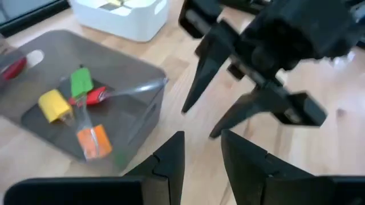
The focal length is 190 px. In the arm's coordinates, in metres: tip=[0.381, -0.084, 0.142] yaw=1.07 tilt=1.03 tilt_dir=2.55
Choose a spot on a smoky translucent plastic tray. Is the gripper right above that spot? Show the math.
Smoky translucent plastic tray: pixel (123, 86)
Where the gripper would land: (174, 193)
Error right in the image ≈ -0.092 m
Error up in the image ≈ 0.163 m
Image right, in the arm's axes = (cos(yaw), sin(yaw)) = (cos(1.07), sin(1.07)) = (0.480, 0.877)
Image up, in the arm's axes = (-sin(yaw), cos(yaw)) = (-0.877, 0.480)
Move = error right × image right + error up × image up = -0.092 × (0.480, 0.877) + 0.163 × (-0.877, 0.480) = (-0.187, -0.002) m
New position = tip + move = (0.381, -0.084) + (-0.187, -0.002) = (0.194, -0.086) m
Length of the move = √((-0.187)² + (-0.002)²) = 0.187 m
Lined up (within 0.02 m)? 0.187 ≥ 0.02, so no
